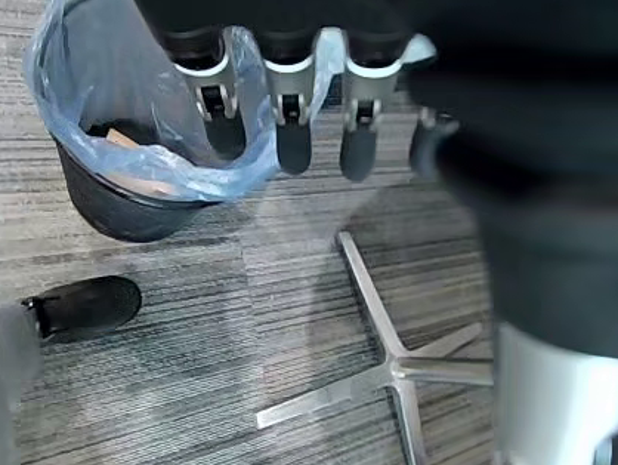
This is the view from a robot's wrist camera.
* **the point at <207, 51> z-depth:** 0.137 m.
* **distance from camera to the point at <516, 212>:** 0.061 m.
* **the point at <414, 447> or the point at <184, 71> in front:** The point at <184, 71>.
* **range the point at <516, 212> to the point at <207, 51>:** 0.107 m.
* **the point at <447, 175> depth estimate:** 0.076 m.
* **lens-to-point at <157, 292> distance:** 0.623 m.
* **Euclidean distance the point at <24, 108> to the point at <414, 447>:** 0.702 m.
